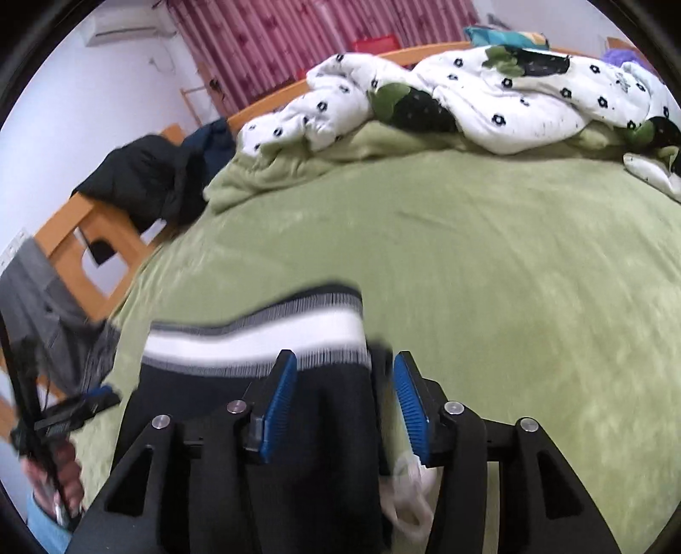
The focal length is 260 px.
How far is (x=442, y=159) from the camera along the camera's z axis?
0.448m

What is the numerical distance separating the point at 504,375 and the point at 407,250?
0.603 feet

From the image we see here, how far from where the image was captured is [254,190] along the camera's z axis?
0.666 meters

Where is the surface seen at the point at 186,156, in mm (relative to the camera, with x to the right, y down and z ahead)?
(-574, -480, 727)

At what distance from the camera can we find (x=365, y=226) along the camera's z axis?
1.221 ft

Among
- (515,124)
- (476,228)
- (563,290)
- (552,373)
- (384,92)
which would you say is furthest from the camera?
(384,92)

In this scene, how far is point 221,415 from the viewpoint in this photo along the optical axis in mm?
71

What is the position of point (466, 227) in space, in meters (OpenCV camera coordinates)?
(0.150, -0.078, 0.296)

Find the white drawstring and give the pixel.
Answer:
[409,494]

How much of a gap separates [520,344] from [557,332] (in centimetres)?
4.0

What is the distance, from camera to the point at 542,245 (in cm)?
23.5

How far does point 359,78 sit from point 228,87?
6.886ft

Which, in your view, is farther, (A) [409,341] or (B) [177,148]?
(B) [177,148]

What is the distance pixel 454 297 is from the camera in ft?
0.782

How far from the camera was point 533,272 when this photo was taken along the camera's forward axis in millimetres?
219

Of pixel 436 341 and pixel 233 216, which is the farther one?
pixel 233 216

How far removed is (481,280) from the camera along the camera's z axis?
0.785ft

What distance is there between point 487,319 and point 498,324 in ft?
0.036
